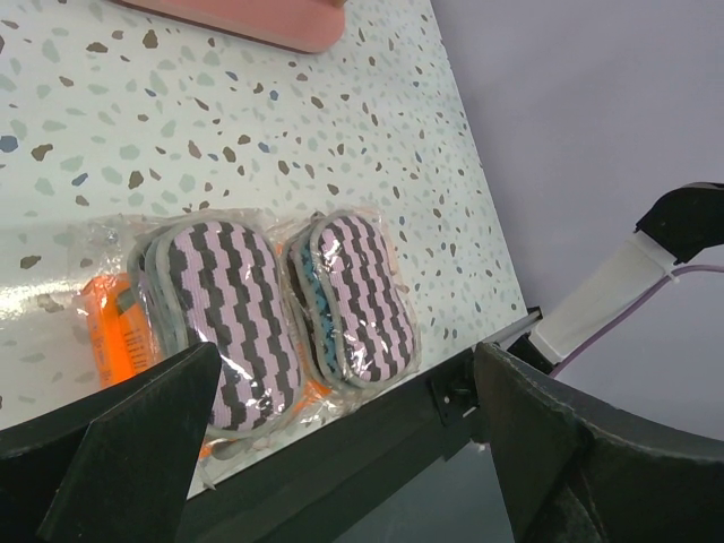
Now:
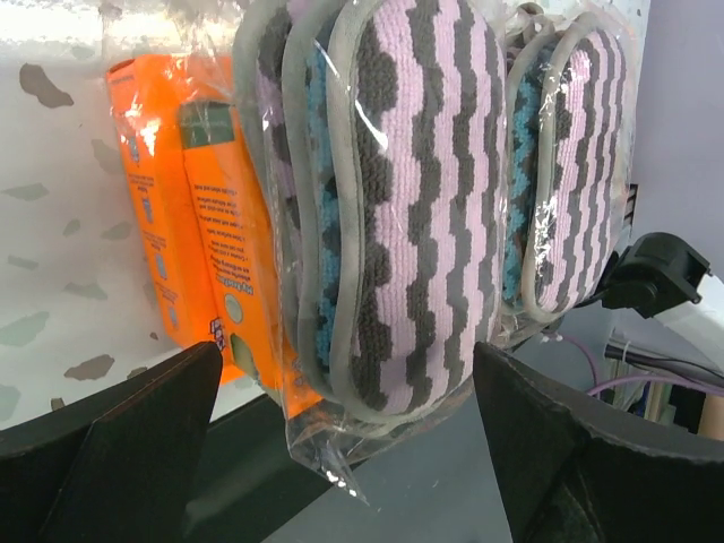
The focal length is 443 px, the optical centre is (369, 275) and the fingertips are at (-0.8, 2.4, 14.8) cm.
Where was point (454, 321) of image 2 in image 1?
[254, 370]
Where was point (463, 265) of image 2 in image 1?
[252, 339]
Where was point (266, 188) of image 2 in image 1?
[148, 320]
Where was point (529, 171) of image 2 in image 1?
[322, 294]
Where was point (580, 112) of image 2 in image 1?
[335, 257]
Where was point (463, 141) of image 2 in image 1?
[236, 279]
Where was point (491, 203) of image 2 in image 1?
[268, 306]
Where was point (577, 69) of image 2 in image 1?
[327, 237]
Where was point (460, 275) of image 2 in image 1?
[252, 344]
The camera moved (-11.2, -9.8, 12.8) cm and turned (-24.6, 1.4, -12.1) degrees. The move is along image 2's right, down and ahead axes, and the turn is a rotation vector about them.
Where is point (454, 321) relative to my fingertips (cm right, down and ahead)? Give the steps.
Match in image 1: (254, 370)
Lens distortion: small
Without the rotation = (254, 370) rotated by (24.6, -1.4, 12.1) degrees = (243, 150)
Shift in x = 243 - 454 = -211 px
Pixels from centre = 243 - 369 = -126 px
Depth = (focal length × move right - pixels from centre × move ahead) / shift = (443 × (-11.2) - (-126) × 12.8) / (-211) = (-4961.6 - (-1612.8)) / (-211) = -3348.8 / (-211) = 15.9 cm
Right of the camera = (x - centre x) × depth / focal length = (454 - 369) × 15.9 / 443 = 3.1 cm
Down from the camera = (y - centre y) × depth / focal length = (321 - 275) × 15.9 / 443 = 1.7 cm
From the fingertips = (right, down, depth) - fingertips = (3.1, 1.7, 15.9) - (-0.8, 2.4, 14.8) = (3.9, -0.7, 1.1) cm
Would the fingertips close on that exact spot? maybe
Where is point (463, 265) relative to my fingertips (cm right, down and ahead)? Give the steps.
Match in image 1: (252, 339)
Lens distortion: small
Without the rotation = (252, 339) rotated by (24.6, -1.4, 12.1) degrees = (244, 117)
Shift in x = 244 - 463 = -219 px
Pixels from centre = 244 - 369 = -125 px
Depth = (focal length × move right - pixels from centre × move ahead) / shift = (443 × (-11.2) - (-125) × 12.8) / (-219) = (-4961.6 - (-1600)) / (-219) = -3361.6 / (-219) = 15.3 cm
Right of the camera = (x - centre x) × depth / focal length = (463 - 369) × 15.3 / 443 = 3.2 cm
Down from the camera = (y - centre y) × depth / focal length = (265 - 275) × 15.3 / 443 = -0.3 cm
From the fingertips = (right, down, depth) - fingertips = (3.2, -0.3, 15.3) - (-0.8, 2.4, 14.8) = (4.0, -2.7, 0.5) cm
Would the fingertips close on that exact spot? no
